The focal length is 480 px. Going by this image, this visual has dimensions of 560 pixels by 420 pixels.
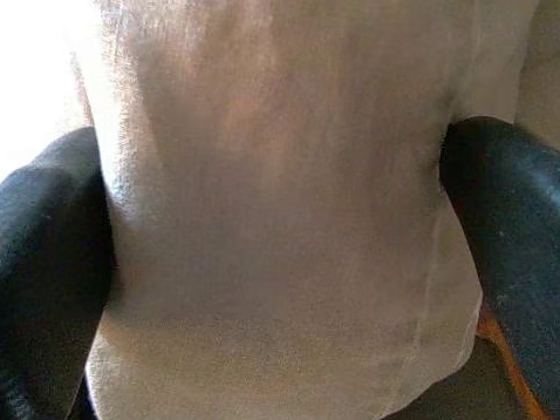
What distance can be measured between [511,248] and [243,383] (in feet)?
0.197

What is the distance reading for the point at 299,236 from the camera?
84 mm

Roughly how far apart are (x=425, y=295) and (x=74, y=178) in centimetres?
7.6

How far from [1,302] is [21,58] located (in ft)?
0.193

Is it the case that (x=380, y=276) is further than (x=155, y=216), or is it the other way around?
(x=380, y=276)

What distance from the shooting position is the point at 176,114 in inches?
2.73

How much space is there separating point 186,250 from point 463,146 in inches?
2.05

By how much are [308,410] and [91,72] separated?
85 millimetres

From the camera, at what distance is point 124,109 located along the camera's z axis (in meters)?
0.068

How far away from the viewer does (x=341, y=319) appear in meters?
0.099

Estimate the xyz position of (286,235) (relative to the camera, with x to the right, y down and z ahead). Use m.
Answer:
(0.001, 0.004, 0.083)

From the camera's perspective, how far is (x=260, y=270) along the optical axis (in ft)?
0.282

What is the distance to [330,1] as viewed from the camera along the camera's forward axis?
0.070 meters

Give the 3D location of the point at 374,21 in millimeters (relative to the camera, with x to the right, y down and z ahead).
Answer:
(15, -30, 75)

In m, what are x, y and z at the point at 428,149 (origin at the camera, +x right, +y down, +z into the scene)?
(0.028, -0.012, 0.091)

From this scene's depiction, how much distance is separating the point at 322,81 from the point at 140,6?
0.029m

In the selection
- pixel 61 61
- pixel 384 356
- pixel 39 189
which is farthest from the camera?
pixel 384 356

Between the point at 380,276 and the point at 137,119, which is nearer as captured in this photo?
the point at 137,119

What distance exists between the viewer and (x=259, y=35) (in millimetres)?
69

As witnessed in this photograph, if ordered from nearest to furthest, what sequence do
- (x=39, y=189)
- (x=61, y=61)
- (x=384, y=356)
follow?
(x=39, y=189) < (x=61, y=61) < (x=384, y=356)

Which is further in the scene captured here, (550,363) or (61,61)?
(61,61)

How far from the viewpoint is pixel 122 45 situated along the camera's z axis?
67 millimetres

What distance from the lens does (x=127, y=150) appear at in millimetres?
69
